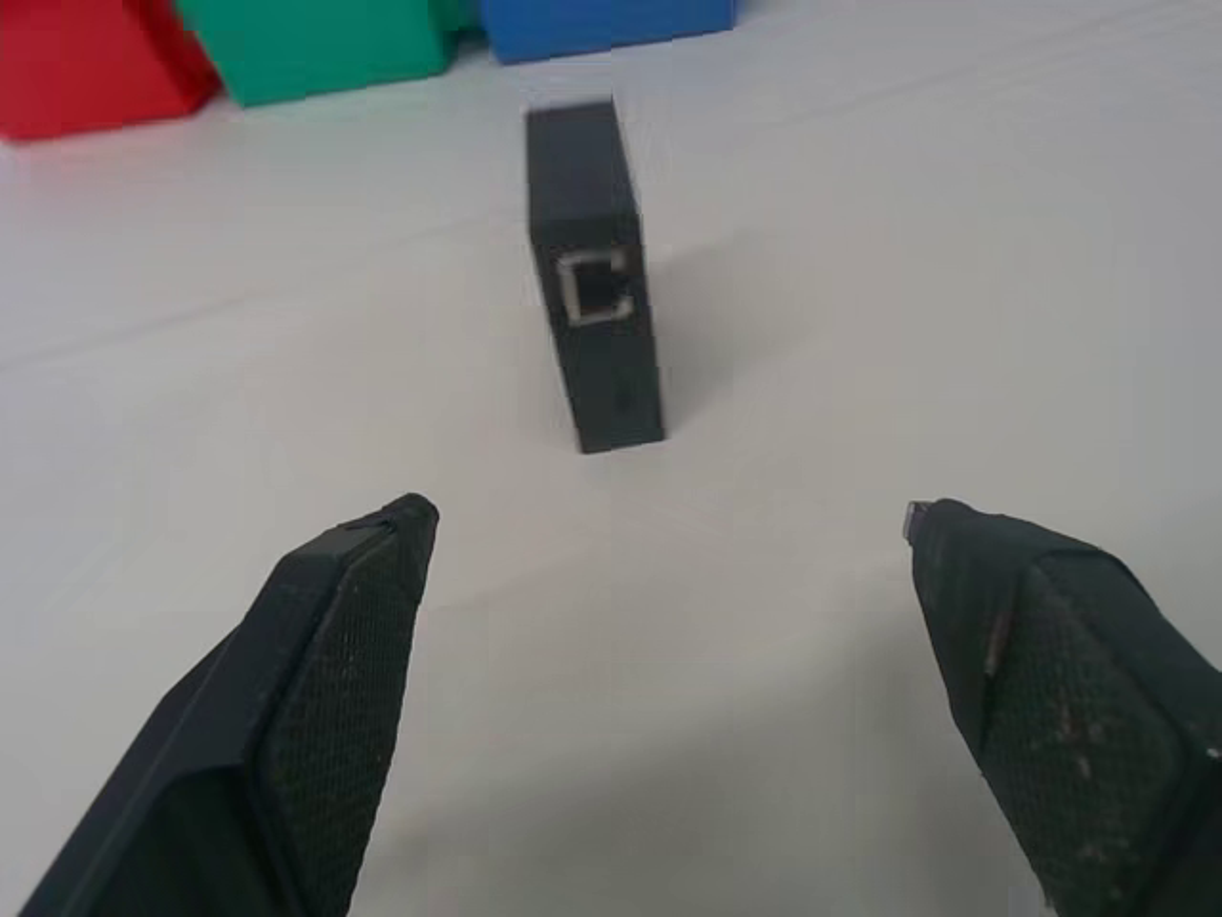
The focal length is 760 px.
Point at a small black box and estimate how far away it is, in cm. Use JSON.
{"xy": [583, 201], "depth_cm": 13.0}
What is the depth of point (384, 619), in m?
0.083
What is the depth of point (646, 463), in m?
0.157
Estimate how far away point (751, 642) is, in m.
0.115
